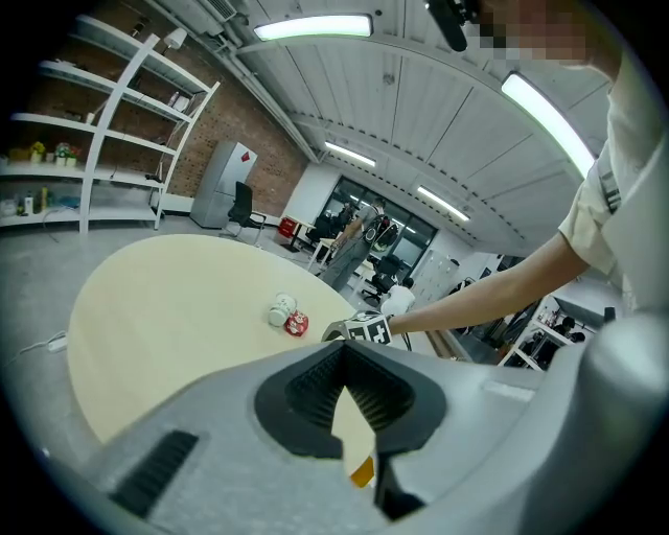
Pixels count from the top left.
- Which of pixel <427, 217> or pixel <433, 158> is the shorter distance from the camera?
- pixel <433, 158>
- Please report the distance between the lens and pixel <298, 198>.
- approx. 4.9 m
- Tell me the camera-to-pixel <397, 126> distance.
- approx. 1.9 m
